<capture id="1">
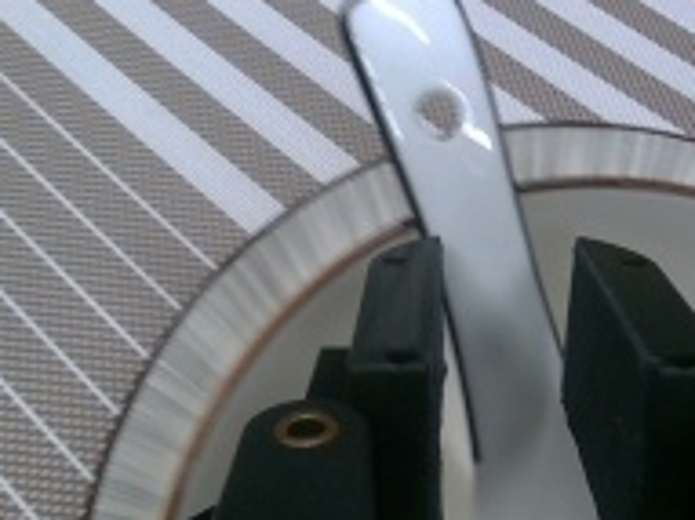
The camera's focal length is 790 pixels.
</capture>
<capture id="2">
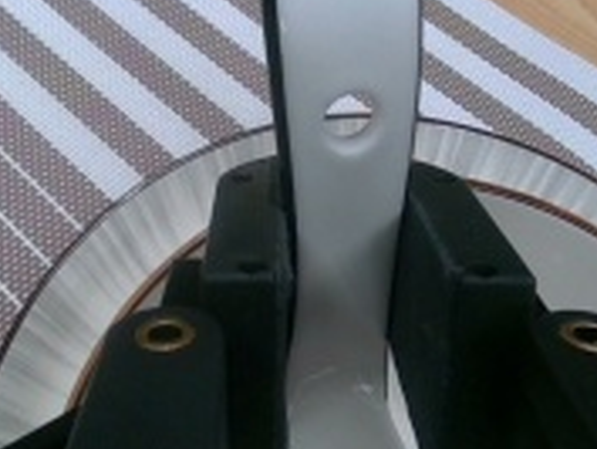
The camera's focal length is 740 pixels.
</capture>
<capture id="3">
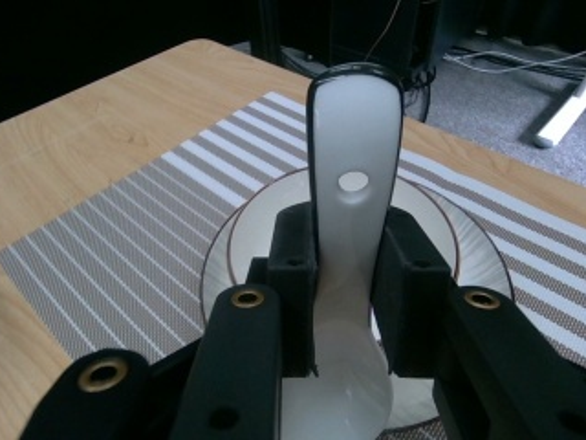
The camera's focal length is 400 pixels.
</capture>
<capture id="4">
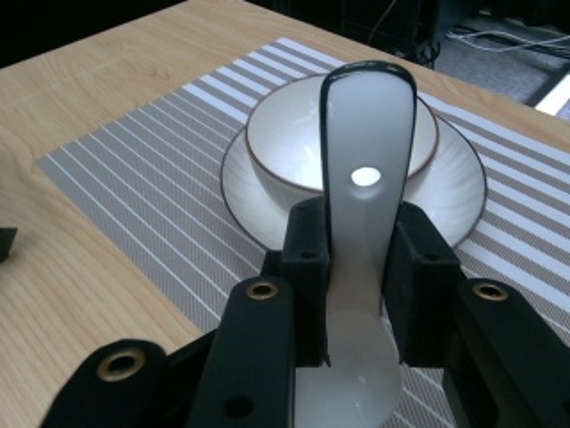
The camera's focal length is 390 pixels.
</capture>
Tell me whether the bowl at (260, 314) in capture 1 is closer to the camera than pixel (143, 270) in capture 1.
Yes.
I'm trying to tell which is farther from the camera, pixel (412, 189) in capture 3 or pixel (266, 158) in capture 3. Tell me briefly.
The farther one is pixel (266, 158) in capture 3.
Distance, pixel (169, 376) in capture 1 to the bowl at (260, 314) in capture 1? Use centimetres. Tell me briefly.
approx 1.8 cm
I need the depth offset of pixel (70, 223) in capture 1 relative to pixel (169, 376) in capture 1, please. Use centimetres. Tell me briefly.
6.9 cm.
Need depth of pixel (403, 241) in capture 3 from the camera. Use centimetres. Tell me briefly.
8.5 cm.
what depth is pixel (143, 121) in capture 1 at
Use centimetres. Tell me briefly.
21.7 cm or so.
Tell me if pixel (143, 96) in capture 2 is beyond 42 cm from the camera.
No.
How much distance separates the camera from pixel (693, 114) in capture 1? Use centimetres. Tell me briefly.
Depth: 21.1 cm.
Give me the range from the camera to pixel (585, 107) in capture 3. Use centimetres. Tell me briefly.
Its depth is about 143.9 cm.
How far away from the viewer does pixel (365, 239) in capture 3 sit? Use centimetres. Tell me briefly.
Approximately 9.0 cm.
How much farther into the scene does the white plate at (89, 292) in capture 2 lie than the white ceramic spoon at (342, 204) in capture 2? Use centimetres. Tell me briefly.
Roughly 6.5 cm.
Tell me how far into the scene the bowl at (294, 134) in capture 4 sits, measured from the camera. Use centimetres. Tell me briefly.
About 25.2 cm.
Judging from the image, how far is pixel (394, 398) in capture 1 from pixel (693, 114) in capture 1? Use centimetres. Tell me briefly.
About 17.2 cm apart.
